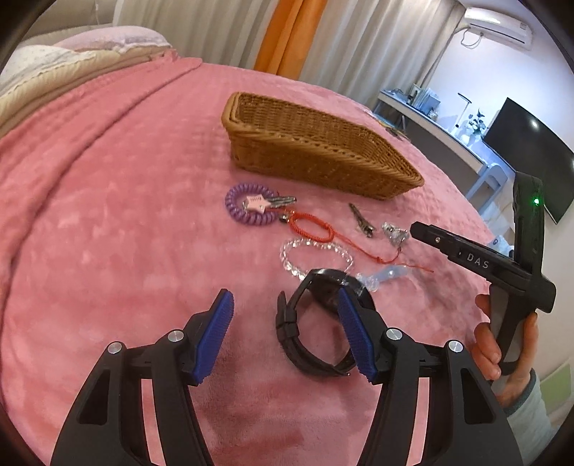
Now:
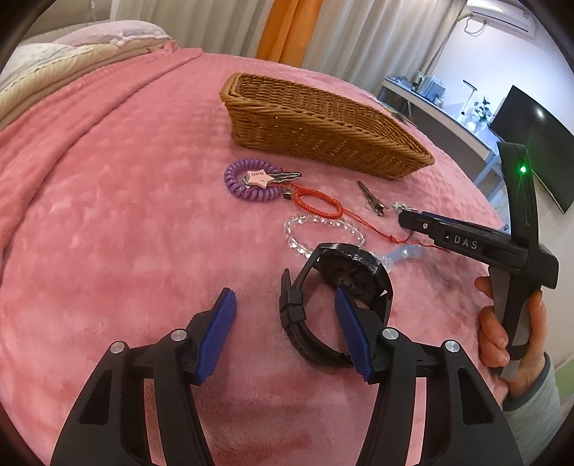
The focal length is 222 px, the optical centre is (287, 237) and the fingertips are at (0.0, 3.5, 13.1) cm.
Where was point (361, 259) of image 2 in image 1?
[348, 283]
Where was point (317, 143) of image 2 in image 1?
[312, 167]
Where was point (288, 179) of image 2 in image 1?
[284, 204]
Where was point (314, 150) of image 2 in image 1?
[309, 173]
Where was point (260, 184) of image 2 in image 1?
[258, 209]
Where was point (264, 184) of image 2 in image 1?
[262, 210]
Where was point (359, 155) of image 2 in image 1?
[351, 178]
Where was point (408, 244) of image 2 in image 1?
[394, 265]
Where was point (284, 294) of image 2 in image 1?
[280, 313]
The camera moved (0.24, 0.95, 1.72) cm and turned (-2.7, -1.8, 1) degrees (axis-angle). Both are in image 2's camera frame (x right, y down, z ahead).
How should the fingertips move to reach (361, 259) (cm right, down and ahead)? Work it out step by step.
Match in image 1: (348, 283)
Lens distortion: too large to triangulate
Depth ≈ 11.5 cm
Right of the camera ≈ 4.1 cm
Down from the camera ≈ 1.2 cm
Offset = (right, down, depth) - fingertips = (4.1, 1.2, 11.5) - (0.0, 3.5, 13.1) = (4.1, -2.3, -1.6) cm
Between the fingers? no
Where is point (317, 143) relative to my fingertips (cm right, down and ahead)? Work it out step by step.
Match in image 1: (312, 167)
Lens distortion: too large to triangulate
Depth ≈ 22.3 cm
Right of the camera ≈ 3.3 cm
Down from the camera ≈ -10.2 cm
Offset = (right, down, depth) - fingertips = (3.3, -10.2, 22.3) - (0.0, 3.5, 13.1) = (3.3, -13.7, 9.2) cm
Between the fingers? no
